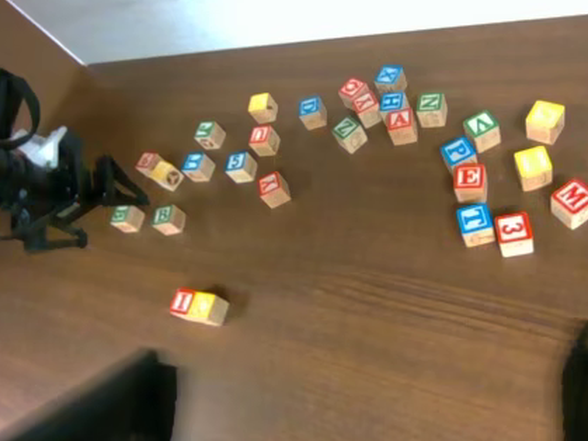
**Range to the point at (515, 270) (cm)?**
approximately 43 centimetres

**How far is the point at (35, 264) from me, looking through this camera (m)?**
approximately 0.78 metres

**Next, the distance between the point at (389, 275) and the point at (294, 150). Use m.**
approximately 0.25 metres

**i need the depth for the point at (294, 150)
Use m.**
approximately 0.65 metres

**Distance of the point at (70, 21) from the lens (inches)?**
approximately 38 inches

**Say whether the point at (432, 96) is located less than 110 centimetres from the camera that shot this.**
yes

